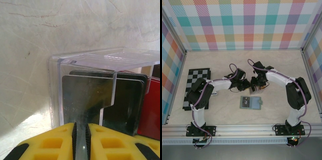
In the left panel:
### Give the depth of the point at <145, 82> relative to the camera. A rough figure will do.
9 cm

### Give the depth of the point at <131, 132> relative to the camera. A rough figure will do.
10 cm

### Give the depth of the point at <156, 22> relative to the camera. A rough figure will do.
18 cm

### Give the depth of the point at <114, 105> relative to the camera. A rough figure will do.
9 cm

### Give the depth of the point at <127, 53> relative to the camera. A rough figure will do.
16 cm

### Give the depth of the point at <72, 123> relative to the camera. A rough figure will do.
9 cm

